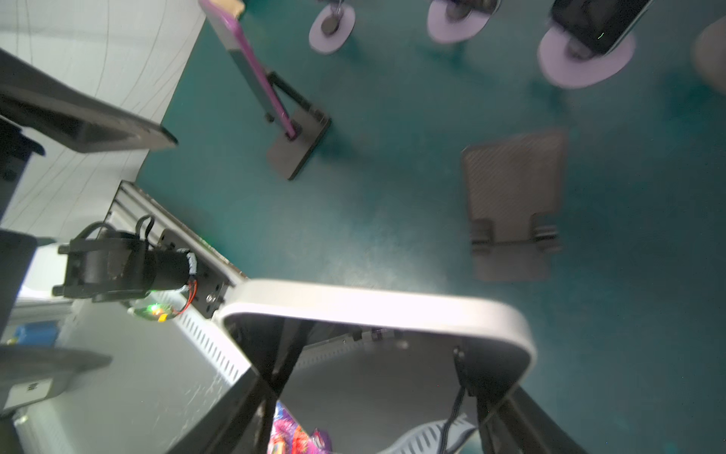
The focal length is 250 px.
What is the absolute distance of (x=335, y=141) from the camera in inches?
15.32

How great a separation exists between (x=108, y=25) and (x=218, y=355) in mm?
615

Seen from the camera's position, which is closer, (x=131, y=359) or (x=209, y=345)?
(x=209, y=345)

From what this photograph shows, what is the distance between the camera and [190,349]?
0.427 meters

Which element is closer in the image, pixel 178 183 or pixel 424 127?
pixel 424 127

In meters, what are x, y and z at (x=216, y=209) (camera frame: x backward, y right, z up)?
(-0.463, -0.291, 0.015)

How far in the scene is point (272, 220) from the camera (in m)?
0.410

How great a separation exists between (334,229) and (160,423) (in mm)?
431

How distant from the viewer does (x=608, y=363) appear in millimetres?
234

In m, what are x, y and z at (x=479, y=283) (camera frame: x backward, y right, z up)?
(-0.284, 0.114, -0.068)

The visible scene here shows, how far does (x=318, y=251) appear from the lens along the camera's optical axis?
1.207ft

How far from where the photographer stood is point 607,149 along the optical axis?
0.856ft

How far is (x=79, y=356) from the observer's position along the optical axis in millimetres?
539

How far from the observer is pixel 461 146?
317 mm

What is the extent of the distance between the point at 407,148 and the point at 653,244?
26.3cm

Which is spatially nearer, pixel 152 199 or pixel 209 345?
pixel 209 345

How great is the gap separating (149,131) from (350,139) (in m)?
0.273
